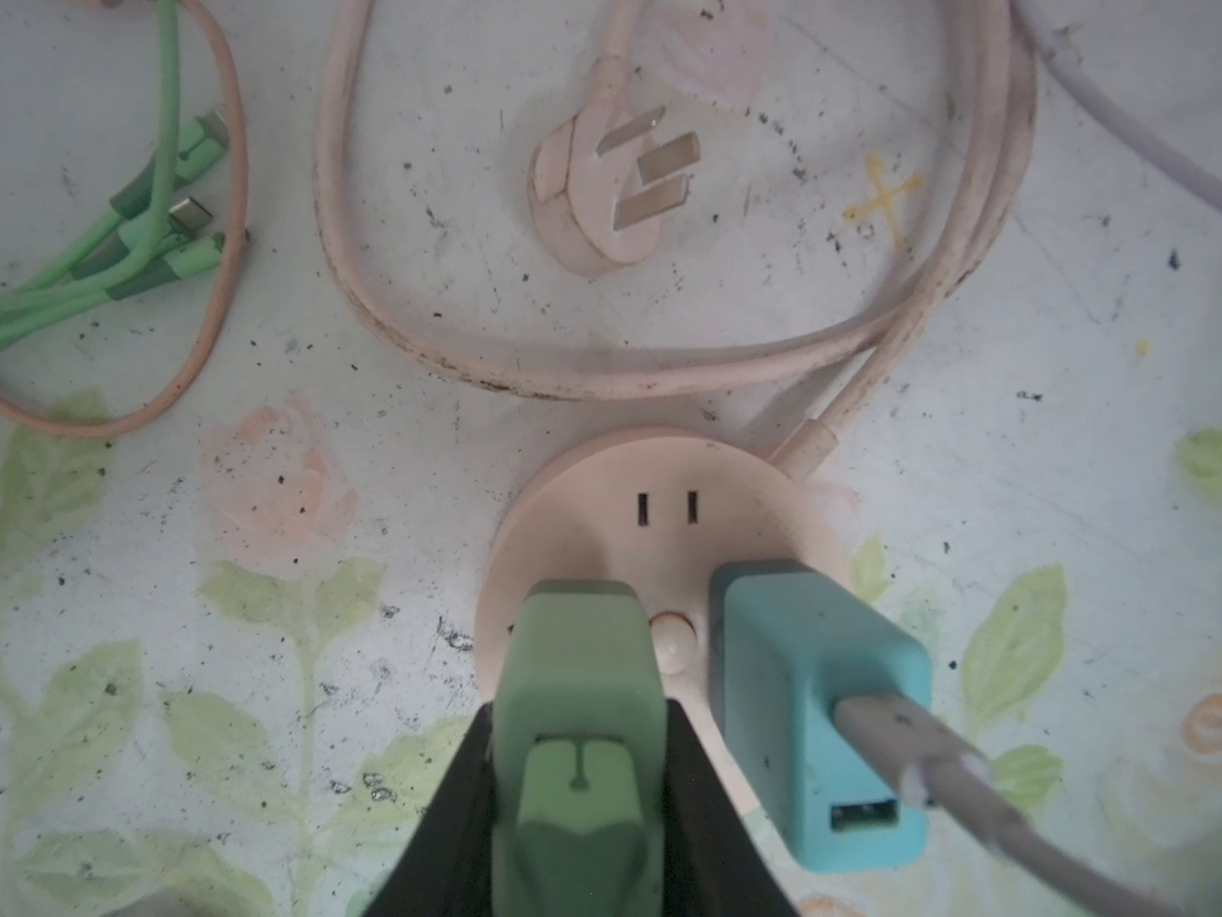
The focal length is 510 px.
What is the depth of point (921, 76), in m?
0.151
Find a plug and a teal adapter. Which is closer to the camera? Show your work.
Plug: at (606, 179), depth ≈ 12.4 cm
Teal adapter: at (804, 651), depth ≈ 9.3 cm
Comparison: 9.3 < 12.4
Answer: teal adapter
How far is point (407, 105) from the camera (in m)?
0.145
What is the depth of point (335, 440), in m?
0.152
